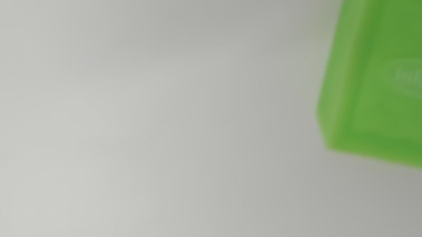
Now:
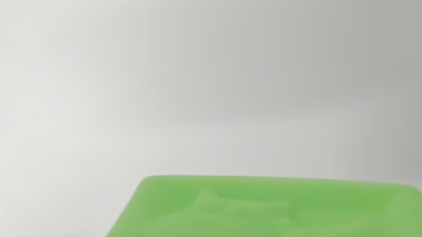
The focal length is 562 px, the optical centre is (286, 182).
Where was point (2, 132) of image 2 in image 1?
[15, 226]
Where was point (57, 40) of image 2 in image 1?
[38, 141]
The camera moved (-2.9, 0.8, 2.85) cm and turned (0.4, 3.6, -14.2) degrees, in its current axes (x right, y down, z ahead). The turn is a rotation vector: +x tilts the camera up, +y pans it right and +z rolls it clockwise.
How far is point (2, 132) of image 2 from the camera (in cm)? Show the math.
Same point in image 1: (15, 226)
Lens distortion: small
Corrected for the turn = (15, 226) rotated by (-0.4, -3.6, 14.2) degrees = (-33, 157)
Shift in x = -33 - 2 = -35 px
Pixels from centre = -33 - 286 = -319 px
Depth = (focal length · move right - pixels from centre · move ahead) / shift = (562 · (-2.9) - (-319) · 2.85) / (-35) = (-1629.8 - (-909.15)) / (-35) = -720.65 / (-35) = 20.6 cm
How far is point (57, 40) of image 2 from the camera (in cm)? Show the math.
Same point in image 1: (38, 141)
Lens distortion: small
Corrected for the turn = (38, 141) rotated by (-0.4, -3.6, 14.2) degrees = (13, 78)
Shift in x = 13 - 57 = -44 px
Pixels from centre = 13 - 286 = -273 px
Depth = (focal length · move right - pixels from centre · move ahead) / shift = (562 · (-2.9) - (-273) · 2.85) / (-44) = (-1629.8 - (-778.05)) / (-44) = -851.75 / (-44) = 19.4 cm
